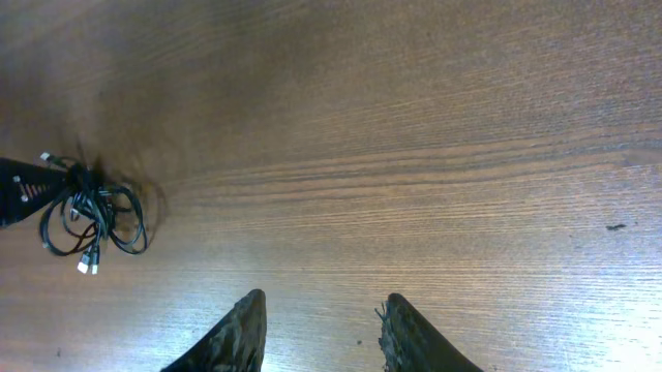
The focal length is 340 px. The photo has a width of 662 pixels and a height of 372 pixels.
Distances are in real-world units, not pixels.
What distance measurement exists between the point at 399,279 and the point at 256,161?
0.177m

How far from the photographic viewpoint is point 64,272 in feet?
1.579

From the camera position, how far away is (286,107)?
321 mm

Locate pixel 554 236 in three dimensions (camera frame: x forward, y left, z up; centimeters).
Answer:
(24.0, -16.3, -3.7)

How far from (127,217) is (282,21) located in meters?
0.305

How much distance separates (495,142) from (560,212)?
0.067 meters

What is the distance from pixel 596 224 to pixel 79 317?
0.615m

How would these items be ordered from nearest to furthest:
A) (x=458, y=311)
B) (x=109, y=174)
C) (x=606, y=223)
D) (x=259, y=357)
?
(x=259, y=357), (x=606, y=223), (x=458, y=311), (x=109, y=174)

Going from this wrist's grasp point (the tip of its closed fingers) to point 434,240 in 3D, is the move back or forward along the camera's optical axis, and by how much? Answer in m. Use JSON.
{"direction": "forward", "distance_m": 0.178}

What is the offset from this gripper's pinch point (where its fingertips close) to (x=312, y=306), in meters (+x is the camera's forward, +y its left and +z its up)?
(0.228, 0.014, -0.082)

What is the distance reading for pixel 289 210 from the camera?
1.070 feet

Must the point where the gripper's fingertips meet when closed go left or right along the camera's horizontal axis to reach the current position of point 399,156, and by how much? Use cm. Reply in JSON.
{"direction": "right", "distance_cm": 6.0}

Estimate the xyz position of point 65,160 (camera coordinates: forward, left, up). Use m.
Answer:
(0.464, 0.367, 0.034)

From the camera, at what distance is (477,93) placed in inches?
10.01

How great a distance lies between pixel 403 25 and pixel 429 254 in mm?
189

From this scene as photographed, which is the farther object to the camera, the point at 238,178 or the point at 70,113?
the point at 70,113

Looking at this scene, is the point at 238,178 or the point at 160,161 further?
the point at 160,161

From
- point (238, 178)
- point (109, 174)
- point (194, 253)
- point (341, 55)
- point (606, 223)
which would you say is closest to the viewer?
point (606, 223)

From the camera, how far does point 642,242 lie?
221 millimetres

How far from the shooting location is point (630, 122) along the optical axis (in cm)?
21.9

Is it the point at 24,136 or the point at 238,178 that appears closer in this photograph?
the point at 238,178

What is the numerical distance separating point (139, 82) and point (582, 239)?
466mm

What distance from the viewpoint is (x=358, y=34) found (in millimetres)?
289

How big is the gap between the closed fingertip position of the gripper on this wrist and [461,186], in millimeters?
201

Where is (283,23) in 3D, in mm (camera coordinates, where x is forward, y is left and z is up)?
(317, 42, 153)

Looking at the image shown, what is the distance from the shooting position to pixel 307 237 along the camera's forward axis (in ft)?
1.048

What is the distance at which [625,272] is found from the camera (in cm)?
22.5
